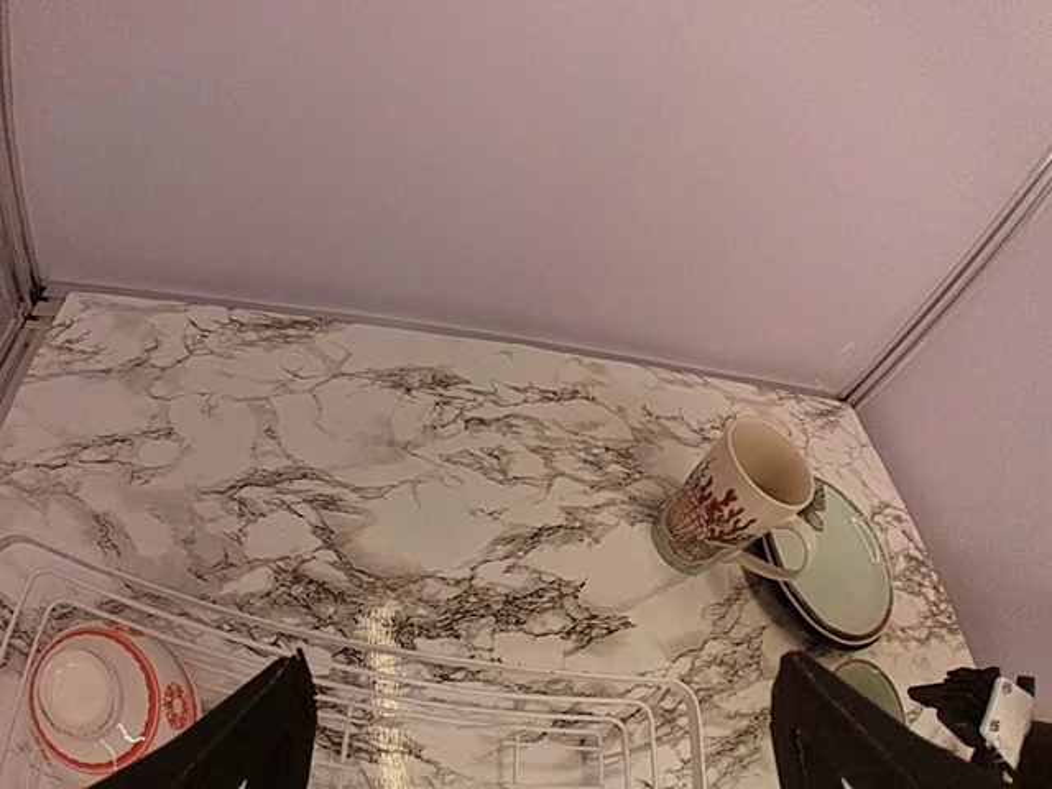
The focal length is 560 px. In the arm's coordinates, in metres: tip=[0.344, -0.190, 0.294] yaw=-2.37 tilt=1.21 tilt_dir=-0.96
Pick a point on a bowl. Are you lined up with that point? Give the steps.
Bowl: at (110, 694)
Spot straight below the gripper: (374, 777)
Error right in the image ≈ -0.150 m
Error up in the image ≈ 0.004 m
Image right, in the arm's axes = (cos(yaw), sin(yaw)) = (cos(-2.37), sin(-2.37)) = (-0.717, -0.697)
Image up, in the arm's axes = (-sin(yaw), cos(yaw)) = (0.697, -0.717)
Move = error right · image right + error up · image up = -0.150 · (-0.717, -0.697) + 0.004 · (0.697, -0.717) = (0.110, 0.102) m
Target = tip + move = (0.344, -0.190) + (0.110, 0.102) = (0.454, -0.088) m
Length of the move = √(0.110² + 0.102²) = 0.150 m
Lined up (within 0.02 m)? 0.150 ≥ 0.02, so no
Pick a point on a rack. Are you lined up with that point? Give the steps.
Rack: at (406, 715)
Spot straight below the gripper: (374, 777)
Error right in the image ≈ 0.018 m
Error up in the image ≈ 0.046 m
Image right, in the arm's axes = (cos(yaw), sin(yaw)) = (cos(-2.37), sin(-2.37)) = (-0.717, -0.697)
Image up, in the arm's axes = (-sin(yaw), cos(yaw)) = (0.697, -0.717)
Move = error right · image right + error up · image up = 0.018 · (-0.717, -0.697) + 0.046 · (0.697, -0.717) = (0.019, -0.046) m
Target = tip + move = (0.344, -0.190) + (0.019, -0.046) = (0.363, -0.236) m
Length of the move = √(0.019² + (-0.046)²) = 0.050 m
Lined up (within 0.02 m)? 0.050 ≥ 0.02, so no
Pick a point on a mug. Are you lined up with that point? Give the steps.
Mug: at (750, 489)
Spot straight below the gripper: (374, 777)
Error right in the image ≈ 0.231 m
Error up in the image ≈ 0.196 m
Image right, in the arm's axes = (cos(yaw), sin(yaw)) = (cos(-2.37), sin(-2.37)) = (-0.717, -0.697)
Image up, in the arm's axes = (-sin(yaw), cos(yaw)) = (0.697, -0.717)
Move = error right · image right + error up · image up = 0.231 · (-0.717, -0.697) + 0.196 · (0.697, -0.717) = (-0.029, -0.302) m
Target = tip + move = (0.344, -0.190) + (-0.029, -0.302) = (0.315, -0.492) m
Length of the move = √((-0.029)² + (-0.302)²) = 0.303 m
Lined up (within 0.02 m)? 0.303 ≥ 0.02, so no
